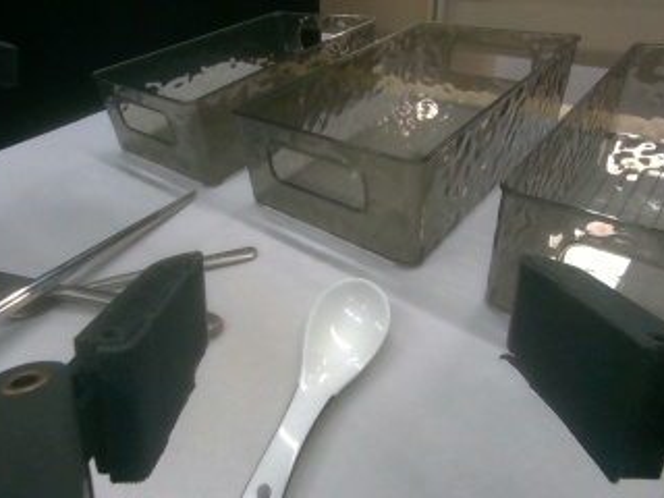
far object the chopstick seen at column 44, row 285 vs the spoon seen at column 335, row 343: chopstick
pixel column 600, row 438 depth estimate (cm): 7.0
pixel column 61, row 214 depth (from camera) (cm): 36.8
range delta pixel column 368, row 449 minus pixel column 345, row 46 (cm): -25.9
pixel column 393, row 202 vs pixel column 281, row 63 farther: pixel column 281, row 63
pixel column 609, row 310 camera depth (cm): 7.1
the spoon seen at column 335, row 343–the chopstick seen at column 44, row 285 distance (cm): 19.4
